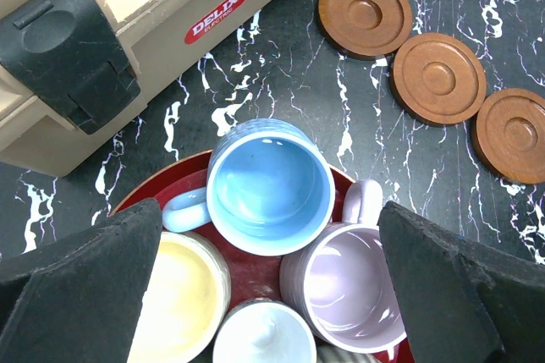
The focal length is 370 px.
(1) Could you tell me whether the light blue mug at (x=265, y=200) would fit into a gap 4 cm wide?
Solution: nope
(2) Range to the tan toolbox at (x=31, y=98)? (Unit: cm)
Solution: 17.6 cm
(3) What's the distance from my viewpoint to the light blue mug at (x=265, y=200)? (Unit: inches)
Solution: 12.8 in
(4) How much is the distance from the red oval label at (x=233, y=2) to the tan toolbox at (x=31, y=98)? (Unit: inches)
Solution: 8.0 in
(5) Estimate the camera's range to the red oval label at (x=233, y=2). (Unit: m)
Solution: 0.326 m
